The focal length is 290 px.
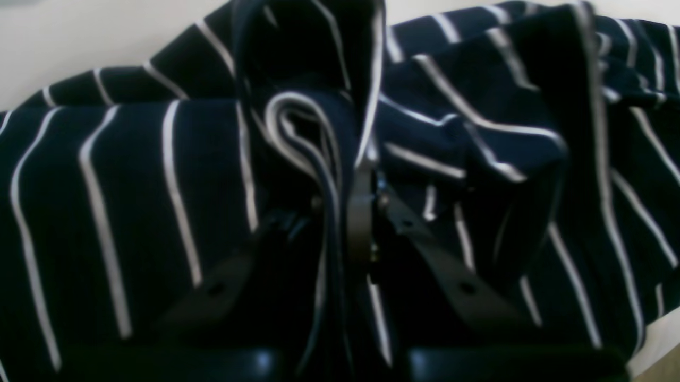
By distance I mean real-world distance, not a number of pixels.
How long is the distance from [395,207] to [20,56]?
0.208 metres

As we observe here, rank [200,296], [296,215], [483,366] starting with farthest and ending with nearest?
[296,215], [200,296], [483,366]

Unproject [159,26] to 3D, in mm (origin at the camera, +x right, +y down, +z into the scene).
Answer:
(-99, -89, 152)

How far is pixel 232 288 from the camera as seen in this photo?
0.198ft

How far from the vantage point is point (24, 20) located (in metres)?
0.148

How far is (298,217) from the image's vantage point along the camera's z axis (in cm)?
8.7

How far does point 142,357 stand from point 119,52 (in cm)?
17.3

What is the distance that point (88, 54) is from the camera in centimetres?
14.8

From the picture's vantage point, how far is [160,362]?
1.51 inches

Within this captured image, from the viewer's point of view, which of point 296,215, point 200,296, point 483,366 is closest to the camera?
point 483,366

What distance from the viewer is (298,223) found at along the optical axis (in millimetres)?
85

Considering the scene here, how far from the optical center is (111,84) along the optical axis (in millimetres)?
138

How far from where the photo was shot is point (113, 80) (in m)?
0.138

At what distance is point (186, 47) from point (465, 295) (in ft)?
0.514

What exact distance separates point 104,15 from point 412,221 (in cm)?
19.4

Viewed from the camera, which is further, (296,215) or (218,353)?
(296,215)

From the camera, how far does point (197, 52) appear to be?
0.452 feet

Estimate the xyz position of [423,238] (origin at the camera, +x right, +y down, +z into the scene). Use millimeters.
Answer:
(20, 12, 75)

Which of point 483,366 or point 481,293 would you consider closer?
point 483,366

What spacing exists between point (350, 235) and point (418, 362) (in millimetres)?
53

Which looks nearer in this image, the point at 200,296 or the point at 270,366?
the point at 270,366

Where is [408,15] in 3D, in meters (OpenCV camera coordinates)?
(0.036, -0.103, 0.165)

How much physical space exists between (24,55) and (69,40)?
24 millimetres
